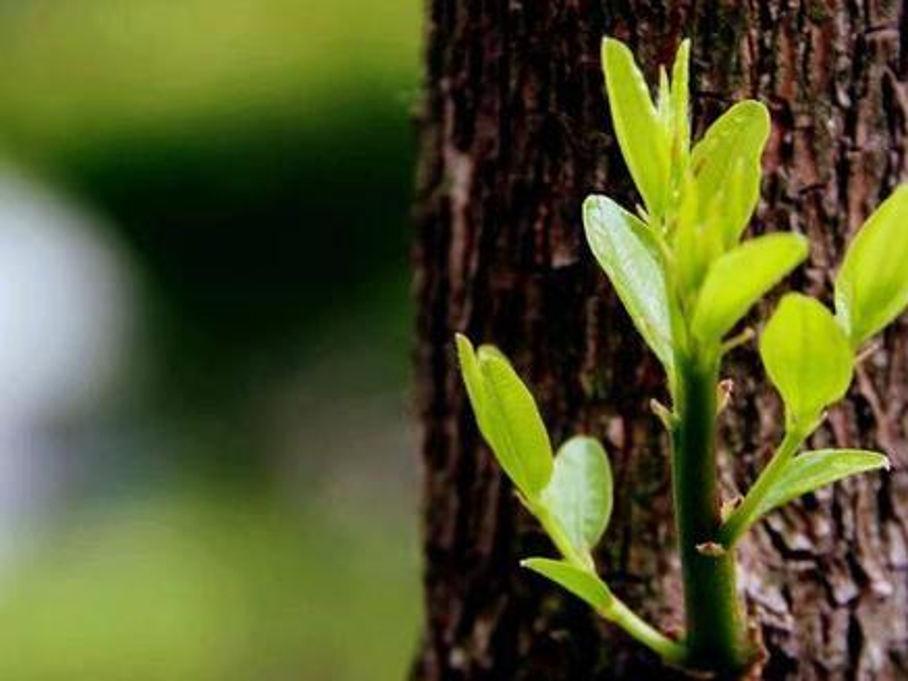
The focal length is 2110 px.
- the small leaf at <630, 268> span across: 8 mm
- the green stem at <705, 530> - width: 6 mm
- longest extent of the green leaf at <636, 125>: 27 mm
